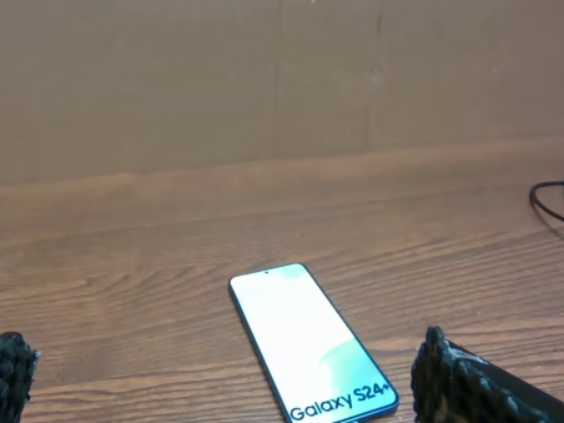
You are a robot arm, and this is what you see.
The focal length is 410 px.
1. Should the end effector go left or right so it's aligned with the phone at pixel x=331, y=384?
Right
